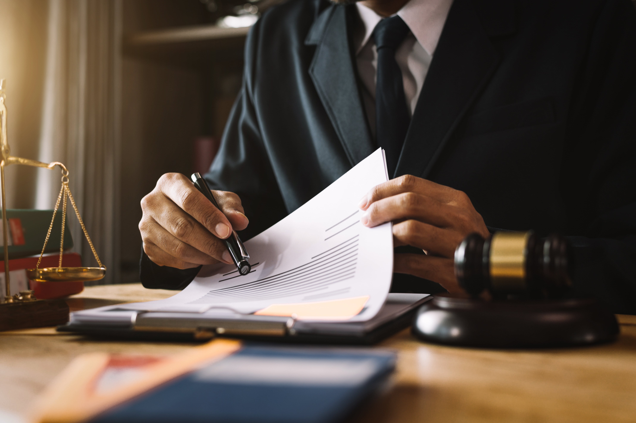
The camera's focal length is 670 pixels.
<question>Work out which of the orange sticky note and the white paper document at pixel (304, 257) is closer to the camera. Use a full sentence.</question>
<answer>Comparing the orange sticky note with the white paper document at pixel (304, 257), the nearer to the camera is the orange sticky note.</answer>
<question>Which lies at a shorter distance from the camera: the clipboard or the black pen? Use a full sentence.</question>
<answer>For the clipboard versus the black pen, closer to the camera is the clipboard.</answer>
<question>Is the spot at pixel (615, 263) nearer to the camera than the spot at pixel (509, 65), or the other way round? Use a full sentence.</question>
<answer>Of the spot at pixel (509, 65) and the spot at pixel (615, 263), the lower depth value goes to the spot at pixel (615, 263).</answer>
<question>Tell me which of the spot at pixel (566, 44) and the spot at pixel (181, 203) sits nearer to the lens. Use a full sentence.</question>
<answer>Between the spot at pixel (566, 44) and the spot at pixel (181, 203), the lens is nearest to the spot at pixel (181, 203).</answer>
